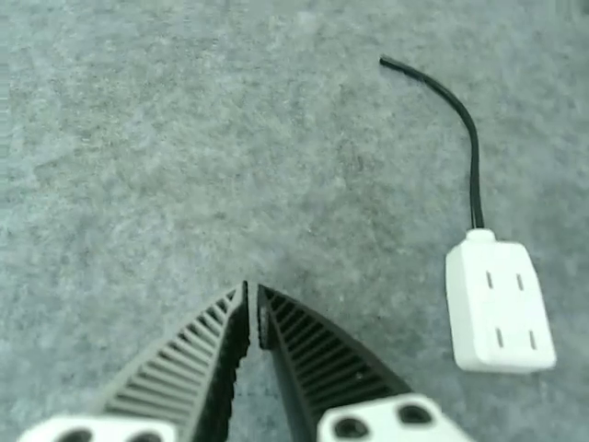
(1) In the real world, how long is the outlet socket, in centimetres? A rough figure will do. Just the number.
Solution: 6
